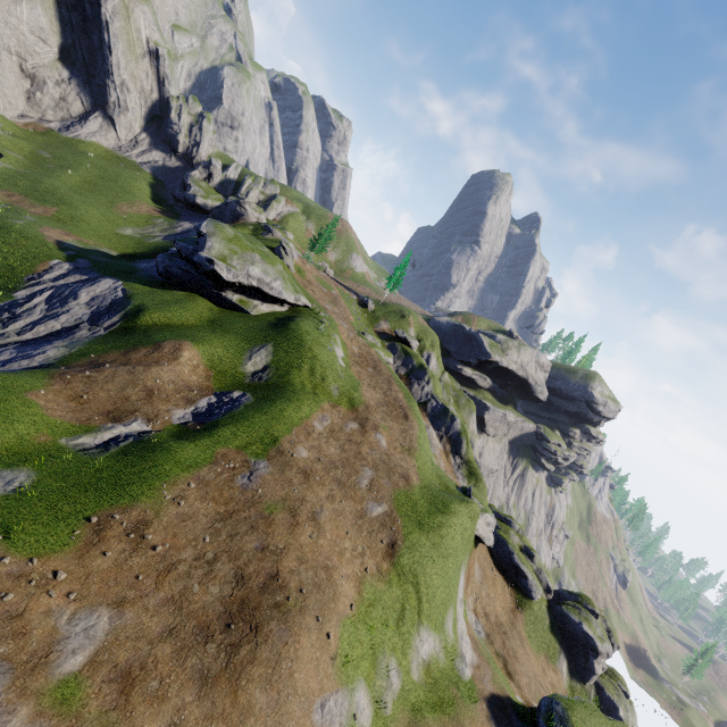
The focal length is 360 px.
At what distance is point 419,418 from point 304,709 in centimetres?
2627

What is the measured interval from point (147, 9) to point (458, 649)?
104 meters

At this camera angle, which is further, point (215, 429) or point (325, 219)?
point (325, 219)

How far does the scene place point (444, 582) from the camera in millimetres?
23484

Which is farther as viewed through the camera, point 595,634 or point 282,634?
point 595,634

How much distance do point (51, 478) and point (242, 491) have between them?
8259 millimetres

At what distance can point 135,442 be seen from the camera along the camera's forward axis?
19922 millimetres

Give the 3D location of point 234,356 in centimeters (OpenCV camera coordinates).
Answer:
(-1098, -63, 3095)

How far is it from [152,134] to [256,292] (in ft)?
178

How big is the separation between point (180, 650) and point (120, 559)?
419cm

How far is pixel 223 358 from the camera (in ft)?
99.5

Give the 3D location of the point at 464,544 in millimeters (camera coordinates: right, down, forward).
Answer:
(7489, 13497, 27078)

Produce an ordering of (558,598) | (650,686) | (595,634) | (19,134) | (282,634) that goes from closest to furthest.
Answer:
1. (282,634)
2. (595,634)
3. (558,598)
4. (19,134)
5. (650,686)

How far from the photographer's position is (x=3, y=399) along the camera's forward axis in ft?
61.3

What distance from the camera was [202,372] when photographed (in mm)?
28750

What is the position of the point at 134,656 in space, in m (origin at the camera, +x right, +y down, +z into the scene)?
(-7.60, 9.71, 12.07)

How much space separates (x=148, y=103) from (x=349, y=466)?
8020 centimetres

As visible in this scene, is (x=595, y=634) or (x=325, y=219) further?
(x=325, y=219)

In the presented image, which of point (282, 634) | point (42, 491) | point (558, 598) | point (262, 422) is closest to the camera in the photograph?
point (282, 634)

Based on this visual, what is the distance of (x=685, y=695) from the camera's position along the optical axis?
7744cm

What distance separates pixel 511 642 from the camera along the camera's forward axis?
1196 inches

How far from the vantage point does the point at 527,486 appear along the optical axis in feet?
247

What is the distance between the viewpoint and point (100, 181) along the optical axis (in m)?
56.3
